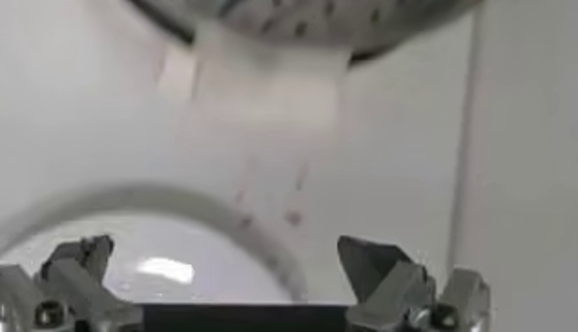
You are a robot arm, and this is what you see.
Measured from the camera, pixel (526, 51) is 24 in away.
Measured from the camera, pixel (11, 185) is 18 in away.
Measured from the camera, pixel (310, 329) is 6 in away.
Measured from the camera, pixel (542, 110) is 24 in away.
